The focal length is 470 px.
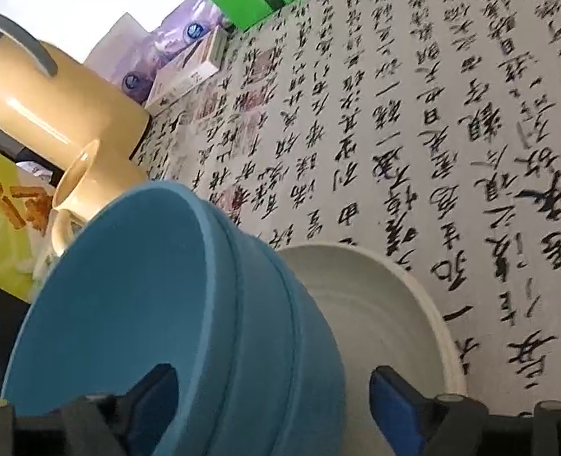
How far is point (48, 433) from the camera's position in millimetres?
82

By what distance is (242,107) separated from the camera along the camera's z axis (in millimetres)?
476

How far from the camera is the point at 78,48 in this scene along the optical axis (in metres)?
3.061

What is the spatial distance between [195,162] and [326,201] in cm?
20.4

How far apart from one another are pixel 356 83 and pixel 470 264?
201mm

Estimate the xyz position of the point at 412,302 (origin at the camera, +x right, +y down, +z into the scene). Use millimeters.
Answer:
(54, 30, 187)

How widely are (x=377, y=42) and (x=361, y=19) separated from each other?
0.194ft

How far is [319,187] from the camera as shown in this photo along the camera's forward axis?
329 mm

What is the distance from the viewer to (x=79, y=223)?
50.2 centimetres

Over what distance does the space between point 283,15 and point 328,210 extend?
35.5 centimetres

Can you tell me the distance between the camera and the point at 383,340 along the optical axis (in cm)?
20.4

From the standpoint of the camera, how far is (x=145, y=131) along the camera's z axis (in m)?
0.635

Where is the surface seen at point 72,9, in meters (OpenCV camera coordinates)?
(-1.401, -1.518, 2.778)

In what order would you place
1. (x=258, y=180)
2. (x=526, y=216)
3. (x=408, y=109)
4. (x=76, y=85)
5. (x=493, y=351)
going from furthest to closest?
(x=76, y=85) → (x=258, y=180) → (x=408, y=109) → (x=526, y=216) → (x=493, y=351)

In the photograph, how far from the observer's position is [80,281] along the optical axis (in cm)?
20.3

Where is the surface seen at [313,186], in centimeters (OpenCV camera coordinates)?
(2.3, -2.9, 33.3)

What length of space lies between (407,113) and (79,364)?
25.4cm

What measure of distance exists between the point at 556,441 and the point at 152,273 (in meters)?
0.174

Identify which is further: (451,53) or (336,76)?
(336,76)

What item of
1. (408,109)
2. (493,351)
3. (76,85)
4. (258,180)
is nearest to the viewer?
(493,351)

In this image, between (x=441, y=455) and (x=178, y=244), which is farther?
(x=178, y=244)

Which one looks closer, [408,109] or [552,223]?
[552,223]

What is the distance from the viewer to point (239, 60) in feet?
1.816
